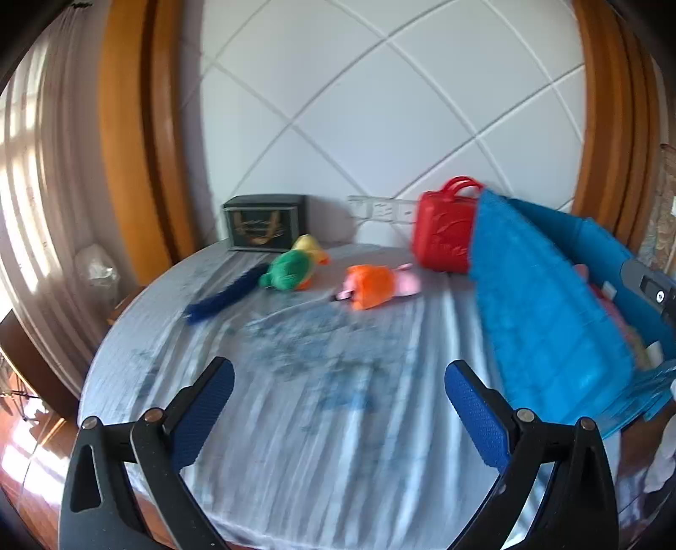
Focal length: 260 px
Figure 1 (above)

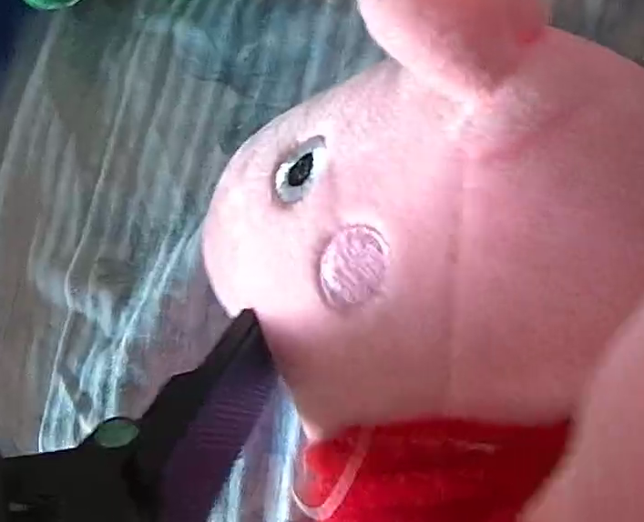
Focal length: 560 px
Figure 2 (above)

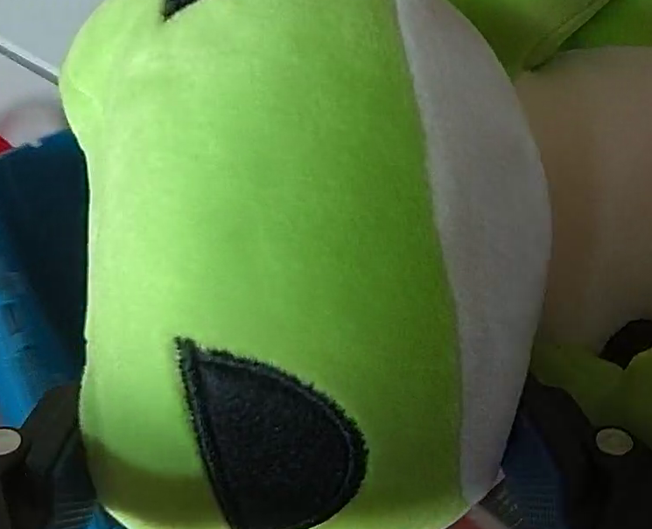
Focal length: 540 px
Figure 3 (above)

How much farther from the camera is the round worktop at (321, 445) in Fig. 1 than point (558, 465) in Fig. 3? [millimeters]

288 millimetres

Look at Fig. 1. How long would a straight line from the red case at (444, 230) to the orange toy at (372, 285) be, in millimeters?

280 millimetres

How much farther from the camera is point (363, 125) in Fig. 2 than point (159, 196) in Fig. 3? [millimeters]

21 millimetres

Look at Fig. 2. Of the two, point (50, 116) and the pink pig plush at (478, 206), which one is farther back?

point (50, 116)

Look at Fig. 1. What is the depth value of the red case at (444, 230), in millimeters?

678 millimetres

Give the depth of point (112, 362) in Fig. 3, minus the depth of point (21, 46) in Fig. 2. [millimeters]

-113 millimetres

